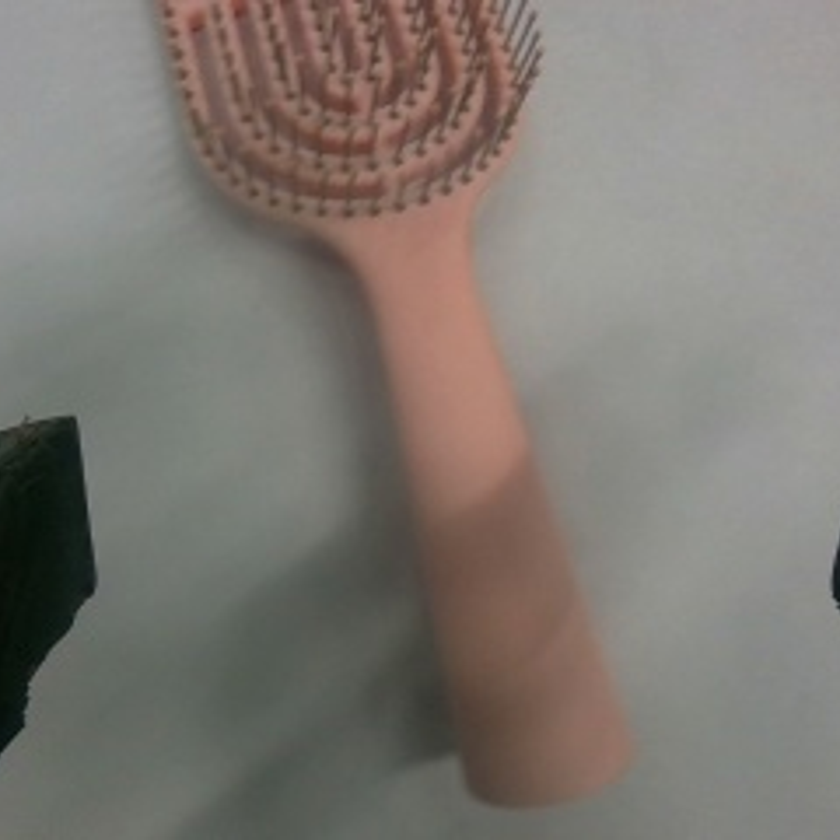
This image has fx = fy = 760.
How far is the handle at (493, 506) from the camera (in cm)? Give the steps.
Real size ≈ 2.5 cm
Edge pixels: (417, 529), (545, 492)
Apparent size = sqrt((545 - 417)^2 + (529 - 492)^2) = 133 px
Distance = focal length * real size / apparent size = 760 * 2.5 / 133 = 14.3 cm
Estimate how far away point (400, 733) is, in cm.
15.2
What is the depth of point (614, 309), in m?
0.165
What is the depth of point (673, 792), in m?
0.155
